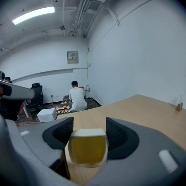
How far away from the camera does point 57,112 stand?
4.539 ft

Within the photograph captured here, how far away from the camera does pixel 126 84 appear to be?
804 mm

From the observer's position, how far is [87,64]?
205.0 centimetres

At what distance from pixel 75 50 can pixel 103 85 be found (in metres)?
1.763

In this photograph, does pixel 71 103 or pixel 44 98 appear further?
pixel 44 98

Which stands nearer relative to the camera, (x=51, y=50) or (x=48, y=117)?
(x=48, y=117)

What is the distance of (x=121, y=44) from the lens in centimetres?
68.1

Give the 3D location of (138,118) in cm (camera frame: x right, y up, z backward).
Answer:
(27.5, -15.3, -26.4)

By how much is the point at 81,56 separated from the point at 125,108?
7.470 ft

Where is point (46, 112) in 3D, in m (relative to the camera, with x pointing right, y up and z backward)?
(-1.112, -0.473, -1.025)

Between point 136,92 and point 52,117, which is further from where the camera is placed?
point 52,117

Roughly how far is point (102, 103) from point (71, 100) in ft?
2.936

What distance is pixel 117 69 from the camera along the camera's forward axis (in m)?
0.916

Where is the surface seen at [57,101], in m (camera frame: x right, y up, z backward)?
(-1.472, -0.346, -2.024)

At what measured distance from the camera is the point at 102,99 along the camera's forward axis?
5.192ft

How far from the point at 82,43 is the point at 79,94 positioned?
2.101 metres

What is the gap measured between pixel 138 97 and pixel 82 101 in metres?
1.033

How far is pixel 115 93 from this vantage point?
3.564 ft

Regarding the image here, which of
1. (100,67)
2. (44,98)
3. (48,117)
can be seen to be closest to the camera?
(48,117)

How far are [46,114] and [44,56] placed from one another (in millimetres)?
2034

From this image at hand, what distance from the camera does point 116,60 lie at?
34.40 inches

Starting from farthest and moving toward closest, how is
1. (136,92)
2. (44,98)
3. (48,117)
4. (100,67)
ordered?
(44,98) > (100,67) > (48,117) > (136,92)

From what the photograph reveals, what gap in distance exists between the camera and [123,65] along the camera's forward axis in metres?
0.772
